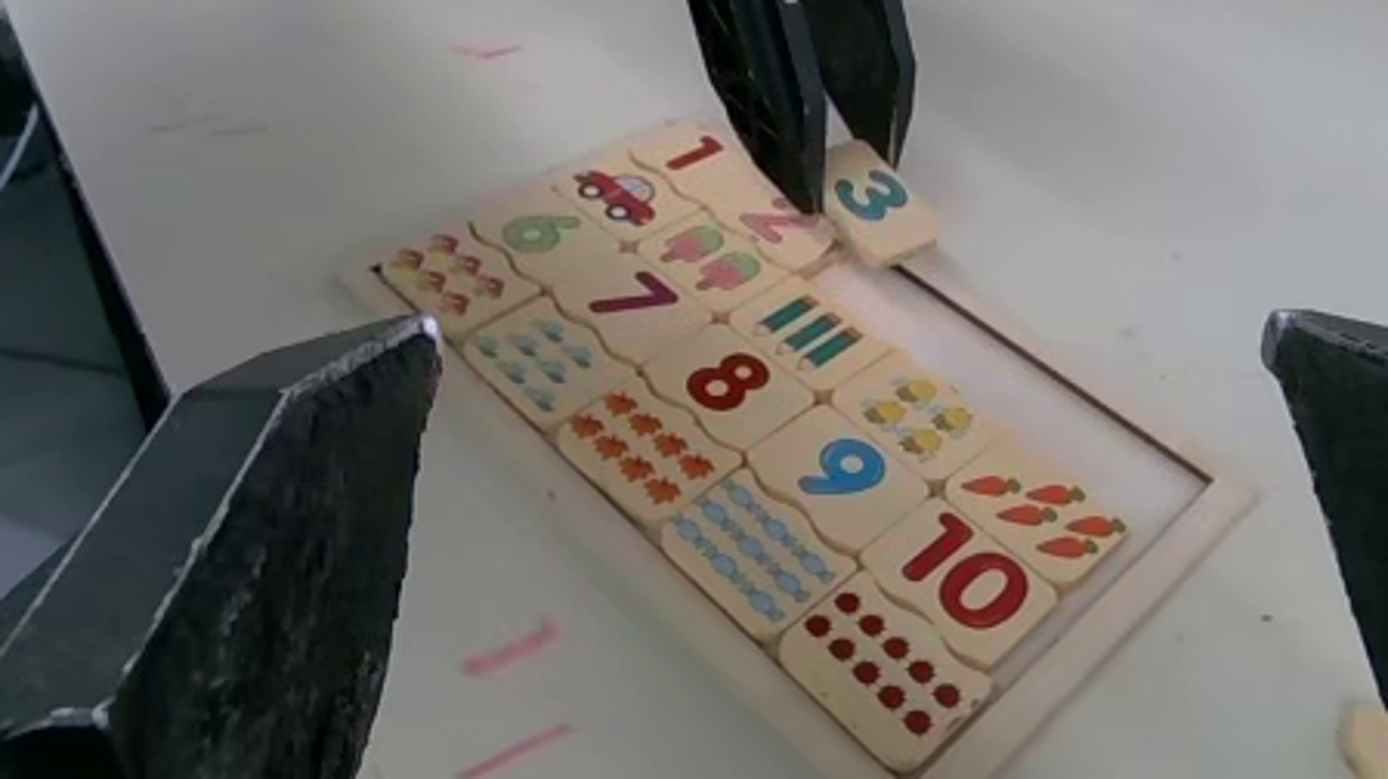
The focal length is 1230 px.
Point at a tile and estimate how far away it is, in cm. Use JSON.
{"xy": [867, 656], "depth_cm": 24.5}
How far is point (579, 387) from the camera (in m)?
0.30
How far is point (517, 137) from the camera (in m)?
0.38
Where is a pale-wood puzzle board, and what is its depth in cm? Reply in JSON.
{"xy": [901, 530], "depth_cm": 27.0}
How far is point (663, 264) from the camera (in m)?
0.33
